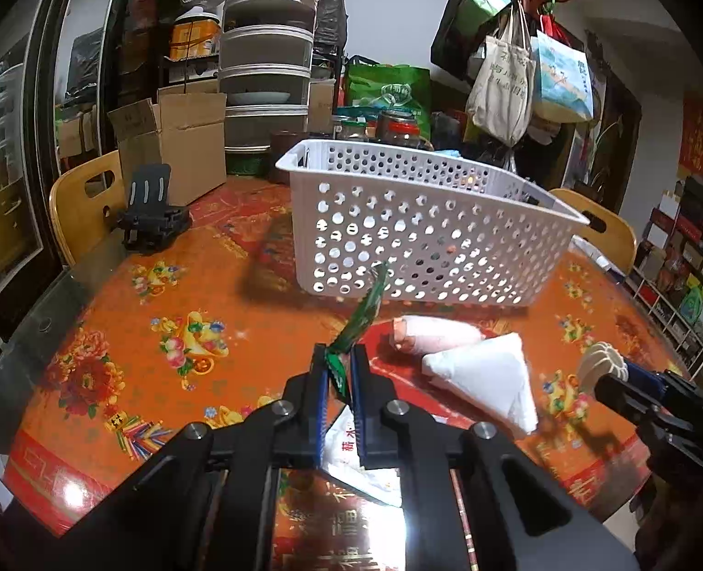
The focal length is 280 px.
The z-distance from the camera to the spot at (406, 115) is 66.4 cm.
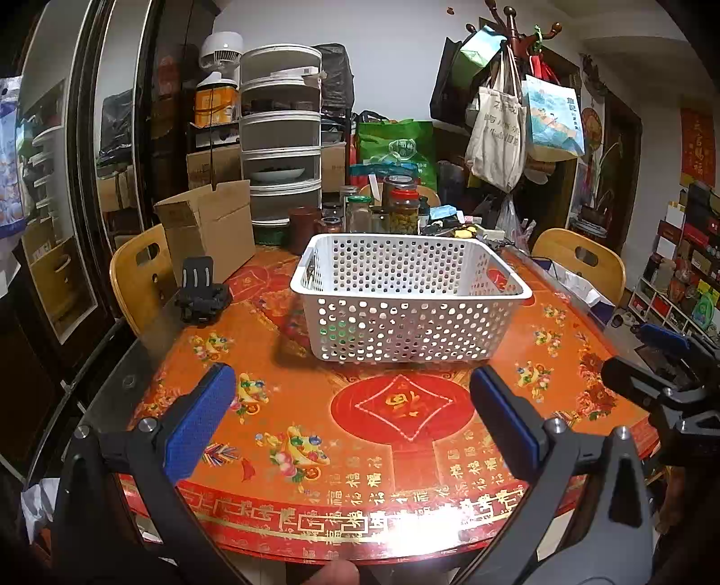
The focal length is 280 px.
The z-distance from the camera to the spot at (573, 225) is 184.9 cm.
